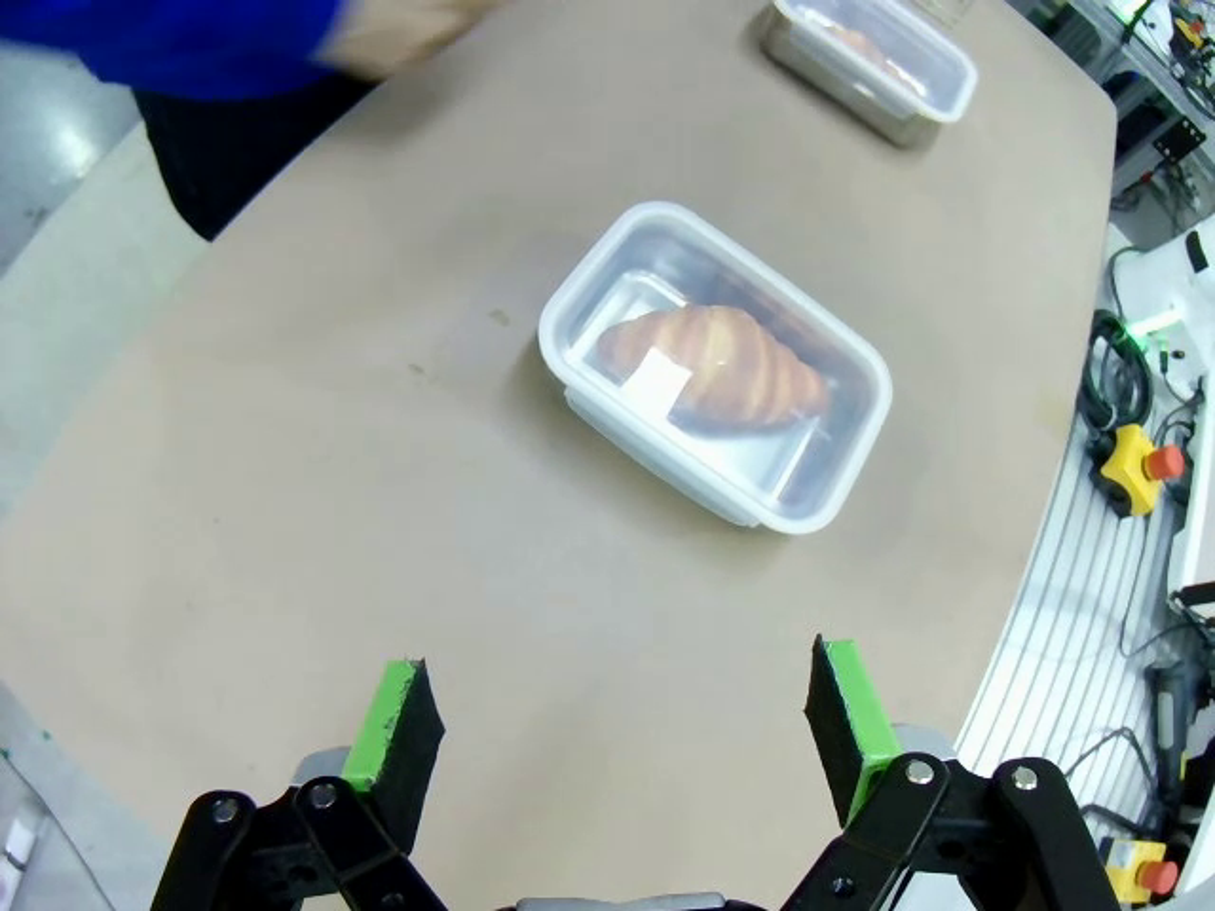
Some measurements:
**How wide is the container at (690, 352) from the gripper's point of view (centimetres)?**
13.6 centimeters

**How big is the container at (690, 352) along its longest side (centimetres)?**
19.3 centimeters

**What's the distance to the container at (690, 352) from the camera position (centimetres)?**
38.5 centimeters

